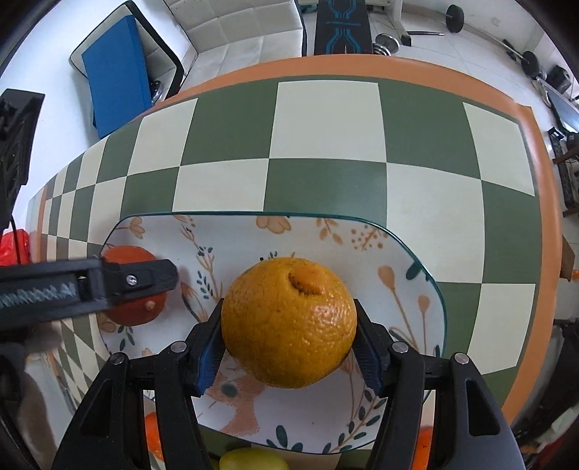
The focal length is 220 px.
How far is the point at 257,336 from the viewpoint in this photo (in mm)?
75

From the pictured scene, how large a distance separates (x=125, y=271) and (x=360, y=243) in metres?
0.123

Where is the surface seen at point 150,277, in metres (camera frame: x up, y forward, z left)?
(-0.017, 0.105, 0.075)

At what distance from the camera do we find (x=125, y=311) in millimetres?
106

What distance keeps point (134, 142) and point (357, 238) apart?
9.63 inches

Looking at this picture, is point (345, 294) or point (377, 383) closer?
point (377, 383)

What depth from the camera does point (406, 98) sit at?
0.128m

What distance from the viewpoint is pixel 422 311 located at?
102mm

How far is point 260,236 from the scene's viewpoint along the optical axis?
0.126 metres

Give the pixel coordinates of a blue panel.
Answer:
(115, 86)

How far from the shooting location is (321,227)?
0.374 feet

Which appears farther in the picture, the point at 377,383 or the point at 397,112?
the point at 397,112

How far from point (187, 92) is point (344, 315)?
24.9 cm

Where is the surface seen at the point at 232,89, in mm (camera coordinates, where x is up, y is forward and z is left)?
(139, 160, 49)

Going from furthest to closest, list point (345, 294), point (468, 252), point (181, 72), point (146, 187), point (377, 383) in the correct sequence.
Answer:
1. point (181, 72)
2. point (146, 187)
3. point (468, 252)
4. point (345, 294)
5. point (377, 383)

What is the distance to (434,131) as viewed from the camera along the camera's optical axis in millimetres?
123

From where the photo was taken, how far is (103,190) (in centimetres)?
19.4

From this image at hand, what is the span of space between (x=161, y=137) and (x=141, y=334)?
0.616 feet
